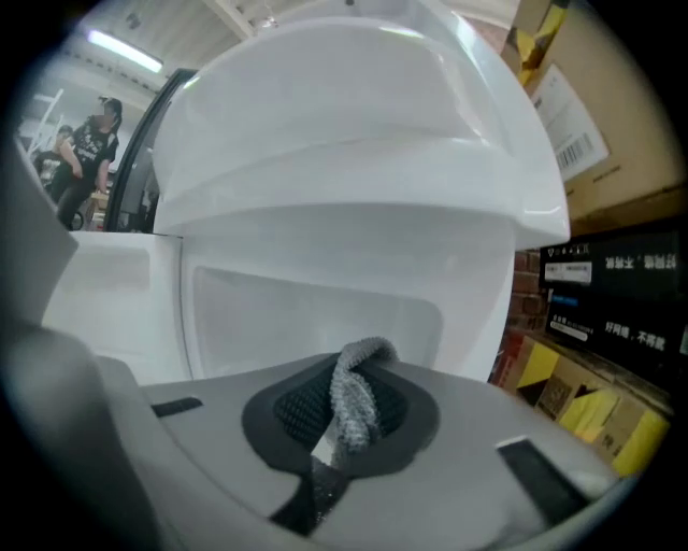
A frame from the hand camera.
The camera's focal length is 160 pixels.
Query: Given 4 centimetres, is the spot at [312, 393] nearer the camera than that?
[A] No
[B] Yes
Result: A
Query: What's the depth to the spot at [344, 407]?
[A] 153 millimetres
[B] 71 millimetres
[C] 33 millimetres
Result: B
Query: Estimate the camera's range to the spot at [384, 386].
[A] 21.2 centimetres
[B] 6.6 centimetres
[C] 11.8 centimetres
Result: B
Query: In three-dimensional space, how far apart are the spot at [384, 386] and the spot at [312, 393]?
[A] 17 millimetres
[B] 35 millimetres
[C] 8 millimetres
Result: B
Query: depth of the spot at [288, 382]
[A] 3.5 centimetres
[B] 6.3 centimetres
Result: B
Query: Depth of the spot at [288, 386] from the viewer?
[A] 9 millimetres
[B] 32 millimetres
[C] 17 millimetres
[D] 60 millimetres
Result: D
